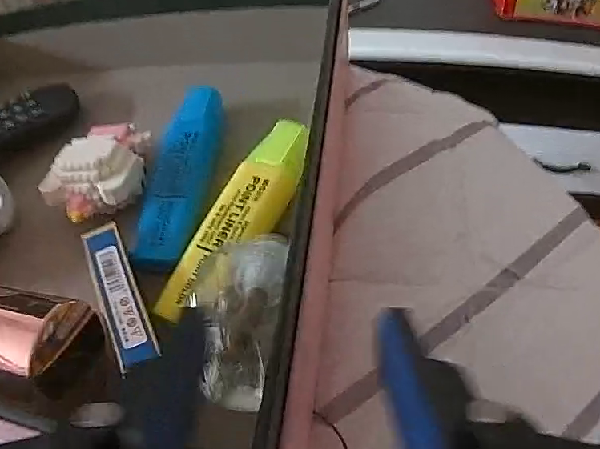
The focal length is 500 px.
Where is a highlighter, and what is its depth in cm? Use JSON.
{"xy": [181, 171], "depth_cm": 20.7}
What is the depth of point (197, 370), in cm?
9.6
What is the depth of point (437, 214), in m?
0.194
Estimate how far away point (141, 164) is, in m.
0.208
